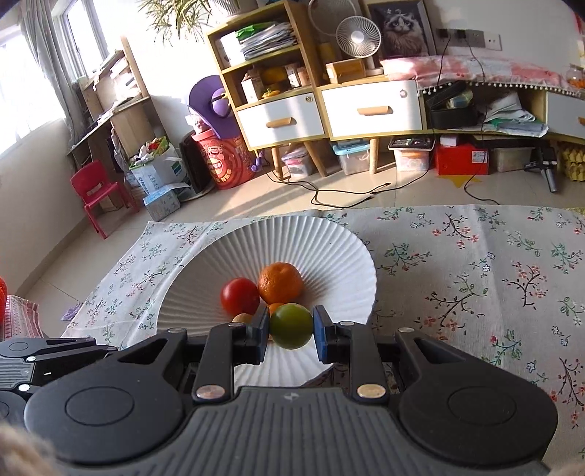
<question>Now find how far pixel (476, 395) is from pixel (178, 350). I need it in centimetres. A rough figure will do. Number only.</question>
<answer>9</answer>
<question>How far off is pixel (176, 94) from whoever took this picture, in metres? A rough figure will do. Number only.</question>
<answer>1.35</answer>
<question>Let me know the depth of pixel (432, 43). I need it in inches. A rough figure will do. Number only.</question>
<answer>30</answer>
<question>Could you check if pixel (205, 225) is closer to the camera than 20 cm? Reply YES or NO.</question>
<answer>NO</answer>
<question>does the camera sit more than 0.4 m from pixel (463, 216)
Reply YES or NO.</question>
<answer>NO</answer>
